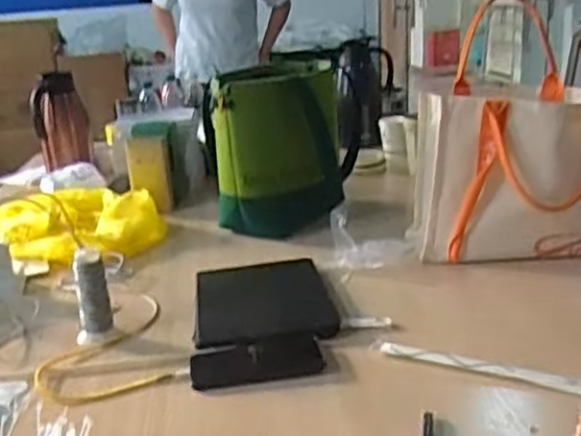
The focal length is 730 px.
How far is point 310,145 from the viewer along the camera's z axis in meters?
1.272

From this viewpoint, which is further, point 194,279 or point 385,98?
point 385,98

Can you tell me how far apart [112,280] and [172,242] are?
0.201 meters

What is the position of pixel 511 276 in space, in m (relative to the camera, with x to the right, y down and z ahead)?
(0.334, 0.088, 1.109)

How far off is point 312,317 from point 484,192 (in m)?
0.358

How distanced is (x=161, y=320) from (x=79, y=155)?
0.959 m

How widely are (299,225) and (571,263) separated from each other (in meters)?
0.477

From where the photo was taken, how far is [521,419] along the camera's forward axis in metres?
0.743

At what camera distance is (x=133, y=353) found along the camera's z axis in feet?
3.141

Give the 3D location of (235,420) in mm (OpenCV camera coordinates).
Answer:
(-58, 214, 769)

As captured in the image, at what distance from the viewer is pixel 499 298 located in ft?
3.350

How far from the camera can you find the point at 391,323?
38.45 inches

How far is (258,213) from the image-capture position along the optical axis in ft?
4.367

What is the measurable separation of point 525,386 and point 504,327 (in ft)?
0.478

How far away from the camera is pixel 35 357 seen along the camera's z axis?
3.170 ft

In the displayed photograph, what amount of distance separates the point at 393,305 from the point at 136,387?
1.229ft

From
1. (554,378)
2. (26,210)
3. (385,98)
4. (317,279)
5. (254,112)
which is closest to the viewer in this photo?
(554,378)

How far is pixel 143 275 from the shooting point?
1.214 meters

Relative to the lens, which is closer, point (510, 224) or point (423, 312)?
point (423, 312)

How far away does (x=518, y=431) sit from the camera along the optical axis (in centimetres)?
72.4

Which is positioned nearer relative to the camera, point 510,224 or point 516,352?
point 516,352

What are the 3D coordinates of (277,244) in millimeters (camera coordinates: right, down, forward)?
(-25, 48, 1325)

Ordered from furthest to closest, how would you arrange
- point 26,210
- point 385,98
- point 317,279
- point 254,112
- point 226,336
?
point 385,98 > point 26,210 > point 254,112 > point 317,279 > point 226,336
